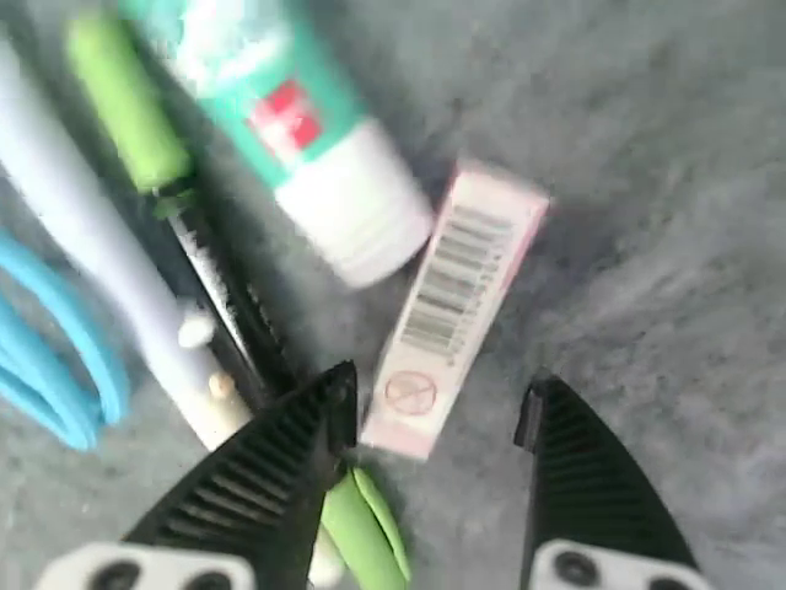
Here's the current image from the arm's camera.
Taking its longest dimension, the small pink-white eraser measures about 2.4 in.
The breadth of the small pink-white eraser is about 0.6 in.
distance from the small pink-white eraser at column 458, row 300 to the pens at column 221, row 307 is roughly 1.9 in
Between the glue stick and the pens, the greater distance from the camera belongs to the pens.
